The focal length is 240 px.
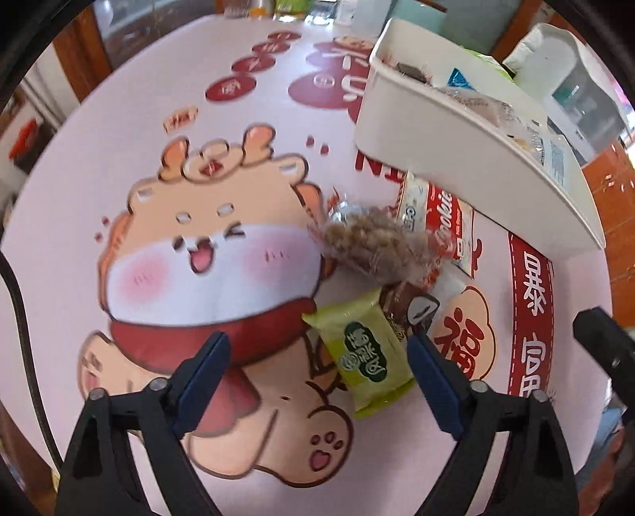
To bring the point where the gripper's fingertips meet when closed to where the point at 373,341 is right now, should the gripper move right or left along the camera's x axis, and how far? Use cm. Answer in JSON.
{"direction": "right", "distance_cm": 3.0}

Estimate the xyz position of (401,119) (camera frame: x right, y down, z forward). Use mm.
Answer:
(56, -98, 132)

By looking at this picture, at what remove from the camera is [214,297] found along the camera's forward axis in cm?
13.8

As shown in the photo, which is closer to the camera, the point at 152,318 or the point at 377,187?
the point at 152,318

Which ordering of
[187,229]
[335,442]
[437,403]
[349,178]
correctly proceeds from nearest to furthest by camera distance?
[437,403] → [335,442] → [187,229] → [349,178]

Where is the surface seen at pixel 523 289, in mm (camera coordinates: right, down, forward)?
(204, 20, 176)

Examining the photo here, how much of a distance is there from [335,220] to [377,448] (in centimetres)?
14.6

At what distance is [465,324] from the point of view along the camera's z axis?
0.156 meters

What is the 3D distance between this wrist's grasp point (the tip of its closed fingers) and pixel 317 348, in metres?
0.014

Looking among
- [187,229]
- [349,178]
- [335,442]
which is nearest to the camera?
[335,442]

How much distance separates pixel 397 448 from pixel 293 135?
0.821 ft

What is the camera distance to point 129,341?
0.120 meters

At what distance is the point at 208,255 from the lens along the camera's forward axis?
14.5 cm

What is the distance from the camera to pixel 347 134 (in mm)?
191

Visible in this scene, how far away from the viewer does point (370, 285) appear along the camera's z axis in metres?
0.154

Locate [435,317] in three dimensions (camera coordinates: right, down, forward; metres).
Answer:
(0.073, 0.029, 0.134)

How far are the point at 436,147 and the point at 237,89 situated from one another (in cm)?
20.4

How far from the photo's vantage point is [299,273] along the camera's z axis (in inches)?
5.90

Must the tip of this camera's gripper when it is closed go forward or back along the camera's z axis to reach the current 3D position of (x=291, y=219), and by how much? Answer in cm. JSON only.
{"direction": "forward", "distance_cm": 2.9}

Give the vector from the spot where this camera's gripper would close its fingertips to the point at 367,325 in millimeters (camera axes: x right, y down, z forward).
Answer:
(27, -5, -7)

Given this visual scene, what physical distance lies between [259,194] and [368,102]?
0.328 feet

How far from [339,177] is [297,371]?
0.454 feet

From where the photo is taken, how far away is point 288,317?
0.463 feet

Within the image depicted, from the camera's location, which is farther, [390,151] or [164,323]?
[390,151]

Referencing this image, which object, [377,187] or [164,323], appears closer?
[164,323]

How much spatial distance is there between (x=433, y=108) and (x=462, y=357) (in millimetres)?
170

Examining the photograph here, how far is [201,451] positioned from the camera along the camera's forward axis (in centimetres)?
10.8
